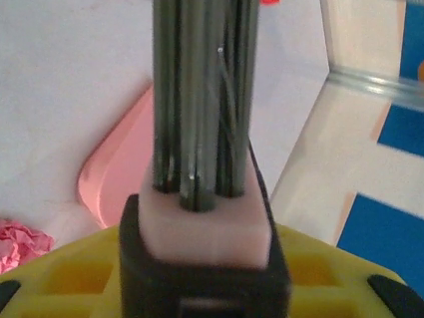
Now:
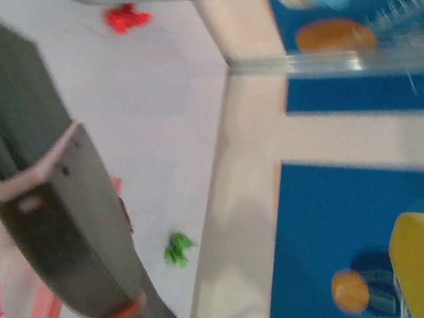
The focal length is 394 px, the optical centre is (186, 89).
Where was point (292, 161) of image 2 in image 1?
[370, 196]
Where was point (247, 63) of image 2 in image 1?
[351, 75]
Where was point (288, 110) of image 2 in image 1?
[381, 139]
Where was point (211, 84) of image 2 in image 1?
[307, 86]
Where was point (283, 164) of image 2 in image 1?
[359, 195]
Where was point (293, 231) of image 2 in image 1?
hidden
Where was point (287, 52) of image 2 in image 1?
[401, 77]
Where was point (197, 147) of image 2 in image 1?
[274, 147]
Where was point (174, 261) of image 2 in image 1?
hidden
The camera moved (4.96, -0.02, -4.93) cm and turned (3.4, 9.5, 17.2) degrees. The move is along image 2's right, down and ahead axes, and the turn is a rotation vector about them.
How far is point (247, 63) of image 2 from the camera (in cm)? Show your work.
Match in image 1: (351, 75)
Lens distortion: small
Corrected for the turn = (351, 75) rotated by (-3.4, -9.5, -17.2) degrees = (272, 62)
Shift in x = 272 − 247 = 25 px
Pixels from centre = 272 − 186 = 86 px
Depth = (focal length × move right − pixels from centre × move ahead) / shift = (394 × 4.96 − 86 × (-4.93)) / 25 = (1954.24 − (-423.98)) / 25 = 2378.22 / 25 = 95.1 cm
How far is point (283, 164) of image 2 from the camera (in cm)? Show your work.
Match in image 1: (359, 195)
Lens distortion: small
Corrected for the turn = (359, 195) rotated by (-3.4, -9.5, -17.2) degrees = (314, 169)
Shift in x = 314 − 283 = 31 px
Pixels from centre = 314 − 186 = 128 px
Depth = (focal length × move right − pixels from centre × move ahead) / shift = (394 × 4.96 − 128 × (-4.93)) / 31 = (1954.24 − (-631.04)) / 31 = 2585.28 / 31 = 83.4 cm
